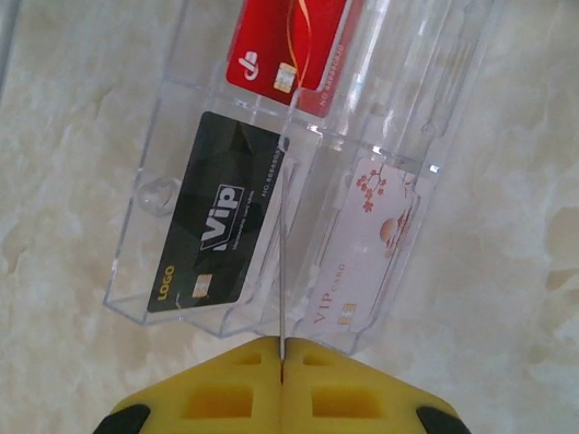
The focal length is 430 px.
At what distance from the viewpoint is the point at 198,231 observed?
0.586 feet

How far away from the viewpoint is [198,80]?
276 mm

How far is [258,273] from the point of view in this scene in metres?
0.24

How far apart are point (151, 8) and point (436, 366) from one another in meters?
0.29

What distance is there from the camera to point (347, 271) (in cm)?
20.4

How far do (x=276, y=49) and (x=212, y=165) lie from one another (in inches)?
2.07

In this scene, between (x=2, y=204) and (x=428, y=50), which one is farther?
(x=2, y=204)

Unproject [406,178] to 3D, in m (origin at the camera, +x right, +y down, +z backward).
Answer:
(0.056, -0.018, -0.208)

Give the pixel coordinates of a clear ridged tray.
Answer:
(451,70)

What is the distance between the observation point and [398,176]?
0.20 m

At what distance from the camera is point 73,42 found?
12.64 inches

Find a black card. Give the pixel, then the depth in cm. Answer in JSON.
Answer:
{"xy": [216, 218], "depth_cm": 18.3}

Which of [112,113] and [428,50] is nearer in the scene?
[428,50]

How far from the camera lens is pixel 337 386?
0.236 ft

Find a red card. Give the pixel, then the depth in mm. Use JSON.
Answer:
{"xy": [292, 16], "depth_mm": 168}

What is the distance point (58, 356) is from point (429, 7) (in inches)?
14.03

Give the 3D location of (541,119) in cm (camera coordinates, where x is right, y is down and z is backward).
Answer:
(11.8, -4.6, -20.2)

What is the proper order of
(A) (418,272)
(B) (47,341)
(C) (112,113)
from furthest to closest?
(B) (47,341) → (C) (112,113) → (A) (418,272)

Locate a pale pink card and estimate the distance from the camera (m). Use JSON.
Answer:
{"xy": [369, 239], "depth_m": 0.206}

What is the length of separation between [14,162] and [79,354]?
169 millimetres

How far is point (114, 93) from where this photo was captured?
30.6cm
